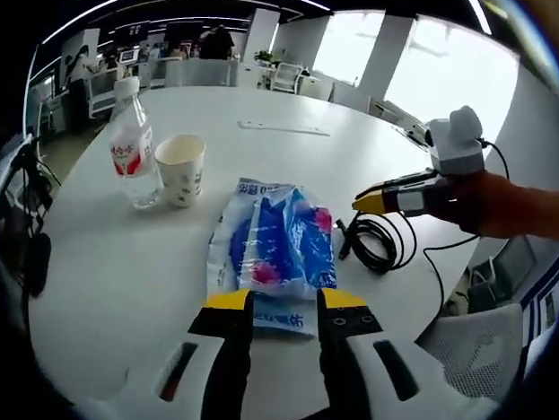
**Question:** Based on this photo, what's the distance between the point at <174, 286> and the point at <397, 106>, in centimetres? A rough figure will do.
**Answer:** My estimate is 304 cm.

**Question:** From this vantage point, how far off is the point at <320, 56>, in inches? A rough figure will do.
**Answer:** Roughly 126 in.

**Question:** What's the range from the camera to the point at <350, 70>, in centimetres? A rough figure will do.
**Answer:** I'd estimate 266 cm.

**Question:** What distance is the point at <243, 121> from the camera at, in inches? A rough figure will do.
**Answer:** Looks like 19 in.

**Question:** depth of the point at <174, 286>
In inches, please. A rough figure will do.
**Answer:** I'd say 7 in.

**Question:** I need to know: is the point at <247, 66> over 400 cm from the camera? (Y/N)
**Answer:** N

